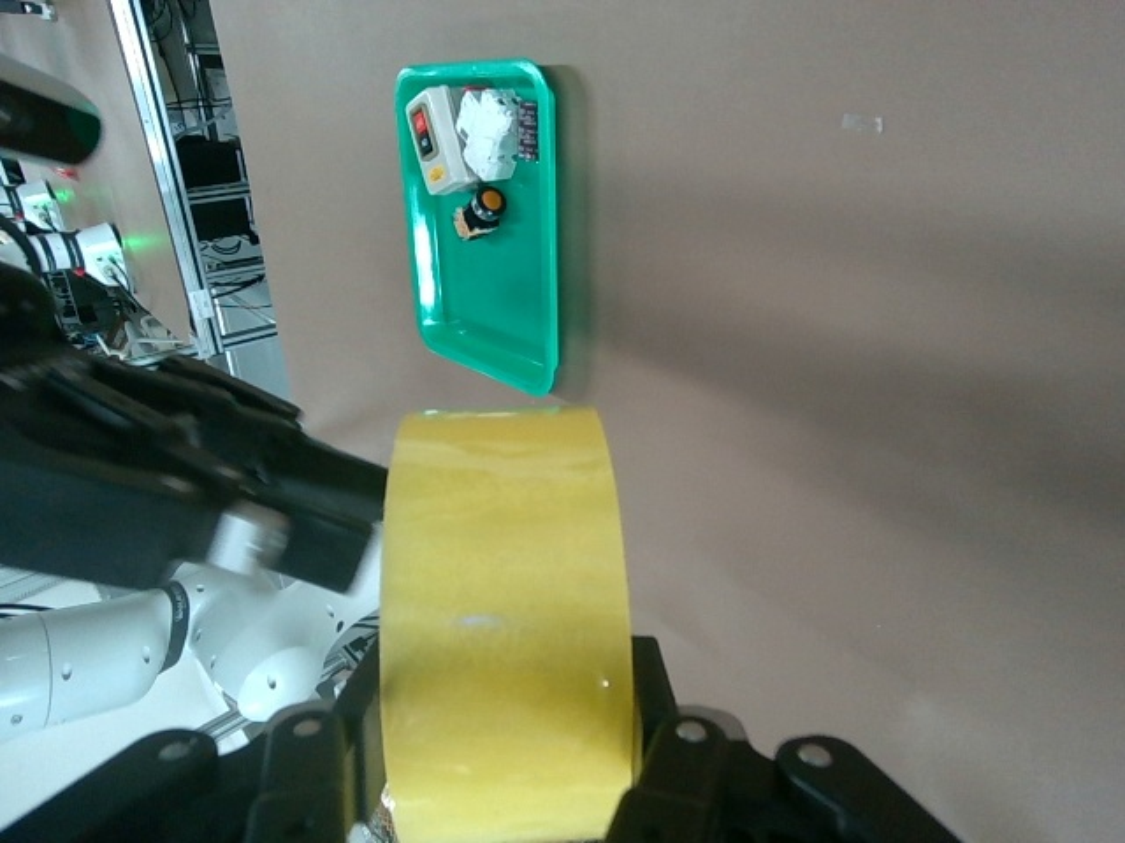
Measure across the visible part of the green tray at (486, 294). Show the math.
Real span ≈ 33.5 cm
Edges: (472, 63), (490, 376)
Span in pixels = √((490 − 472)² + (376 − 63)²) = 314 px
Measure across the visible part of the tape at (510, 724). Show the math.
Real span ≈ 4.7 cm
Edges: (382, 633), (628, 620)
Span in pixels = √((628 − 382)² + (633 − 620)²) = 246 px
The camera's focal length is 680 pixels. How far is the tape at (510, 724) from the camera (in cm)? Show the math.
Distance = focal length × real span ÷ span in pixels = 680 × 4.7 ÷ 246 = 13.0 cm
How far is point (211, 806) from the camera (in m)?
0.104
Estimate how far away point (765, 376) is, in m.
0.569
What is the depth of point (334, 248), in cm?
109.4
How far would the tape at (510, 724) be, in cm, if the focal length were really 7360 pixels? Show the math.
Distance = focal length × real span ÷ span in pixels = 7360 × 4.7 ÷ 246 = 140.6 cm
